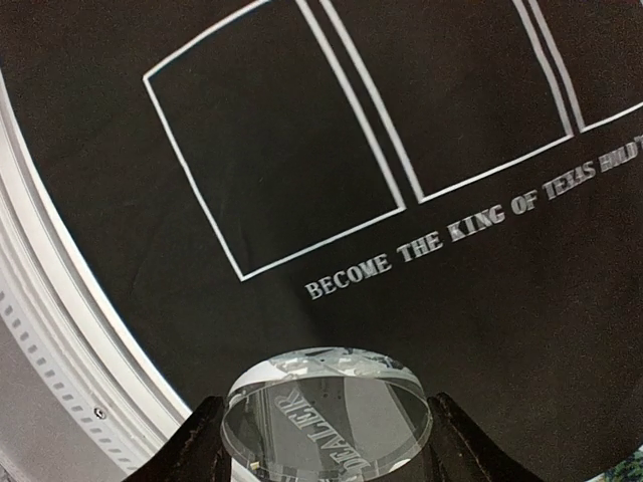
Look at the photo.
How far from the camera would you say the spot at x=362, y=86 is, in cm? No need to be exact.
Estimated at 11 cm.
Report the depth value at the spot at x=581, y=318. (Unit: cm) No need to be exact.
The camera is 13 cm from the spot at x=581, y=318.
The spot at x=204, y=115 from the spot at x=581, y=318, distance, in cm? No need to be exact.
Somewhere around 19 cm.
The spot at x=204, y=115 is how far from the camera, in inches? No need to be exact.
5 in.
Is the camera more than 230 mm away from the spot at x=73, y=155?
no
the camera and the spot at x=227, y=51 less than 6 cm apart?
no
